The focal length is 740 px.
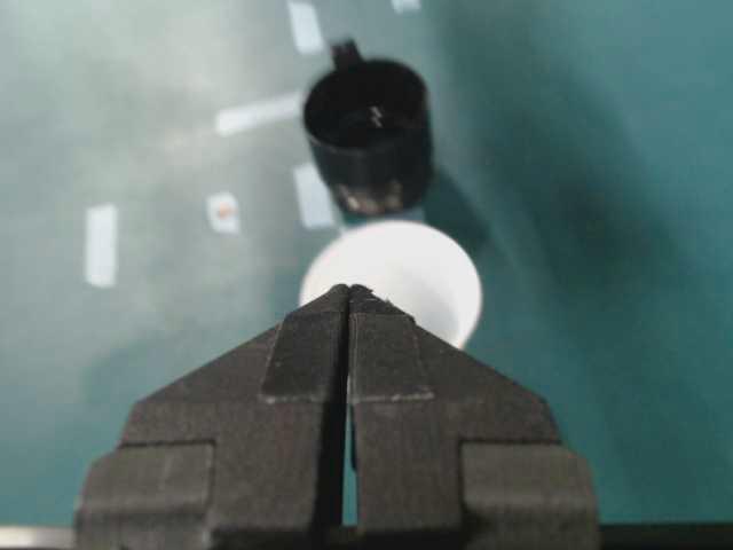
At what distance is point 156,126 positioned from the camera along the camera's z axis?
50.3 centimetres

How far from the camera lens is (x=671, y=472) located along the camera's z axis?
0.341 metres

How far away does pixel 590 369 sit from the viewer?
0.371 meters

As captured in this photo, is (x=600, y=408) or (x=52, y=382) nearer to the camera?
(x=600, y=408)

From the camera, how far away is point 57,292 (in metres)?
0.446

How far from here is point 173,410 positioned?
8.7cm

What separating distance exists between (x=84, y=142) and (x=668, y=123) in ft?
1.231

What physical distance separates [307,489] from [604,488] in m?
0.293

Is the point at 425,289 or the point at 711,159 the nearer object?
the point at 425,289

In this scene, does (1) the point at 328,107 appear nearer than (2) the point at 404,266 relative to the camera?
No

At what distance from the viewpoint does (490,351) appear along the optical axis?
38.4cm

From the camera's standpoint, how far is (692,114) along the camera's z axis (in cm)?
43.9

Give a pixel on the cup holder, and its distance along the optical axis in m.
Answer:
(370, 135), 0.445 m

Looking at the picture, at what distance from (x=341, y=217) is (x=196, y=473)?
0.365 metres

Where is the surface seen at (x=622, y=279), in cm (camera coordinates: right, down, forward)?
(13.8, -0.4, 39.3)

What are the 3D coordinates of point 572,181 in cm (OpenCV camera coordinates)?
(12.1, -6.0, 42.8)

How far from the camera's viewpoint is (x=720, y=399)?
0.354 meters

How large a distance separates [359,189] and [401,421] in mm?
329
